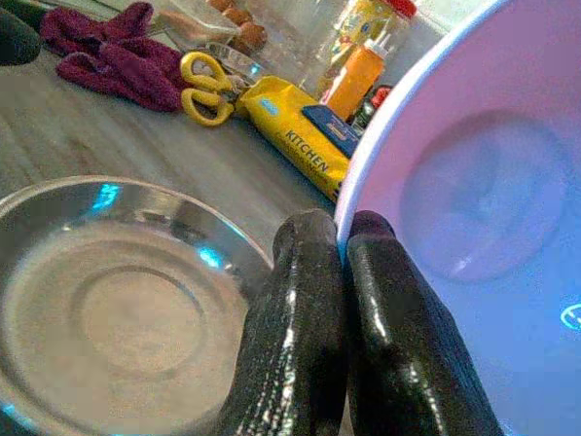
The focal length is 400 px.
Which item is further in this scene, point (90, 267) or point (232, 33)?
point (232, 33)

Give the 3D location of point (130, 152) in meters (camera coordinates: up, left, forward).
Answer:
(0.052, 0.125, 0.305)

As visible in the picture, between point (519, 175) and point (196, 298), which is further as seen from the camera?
point (196, 298)

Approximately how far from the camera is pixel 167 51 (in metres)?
0.402

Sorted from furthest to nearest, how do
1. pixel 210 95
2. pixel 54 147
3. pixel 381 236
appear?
pixel 210 95 > pixel 54 147 > pixel 381 236

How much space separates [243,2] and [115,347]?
0.888m

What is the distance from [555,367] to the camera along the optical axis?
0.142m

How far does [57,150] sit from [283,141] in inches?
9.28

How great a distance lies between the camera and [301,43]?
0.787m

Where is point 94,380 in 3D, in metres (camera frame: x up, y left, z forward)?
(-0.063, 0.076, 0.152)

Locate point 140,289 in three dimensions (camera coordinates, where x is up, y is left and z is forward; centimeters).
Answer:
(-3.7, 7.8, 20.3)

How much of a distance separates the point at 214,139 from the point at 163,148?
3.11 inches

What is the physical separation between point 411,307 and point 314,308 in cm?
1.6

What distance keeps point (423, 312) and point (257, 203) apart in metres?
0.296

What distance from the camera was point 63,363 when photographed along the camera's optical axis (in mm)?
150

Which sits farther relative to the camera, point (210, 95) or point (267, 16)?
point (267, 16)

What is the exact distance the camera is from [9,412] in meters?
0.125

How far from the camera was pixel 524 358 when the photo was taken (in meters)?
0.143

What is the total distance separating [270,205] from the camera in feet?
1.187

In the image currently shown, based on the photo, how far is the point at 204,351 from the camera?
19.5 centimetres

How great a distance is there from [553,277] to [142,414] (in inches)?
6.47

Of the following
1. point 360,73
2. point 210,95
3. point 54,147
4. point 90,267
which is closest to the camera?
point 90,267

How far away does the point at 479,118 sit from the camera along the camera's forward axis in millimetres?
123
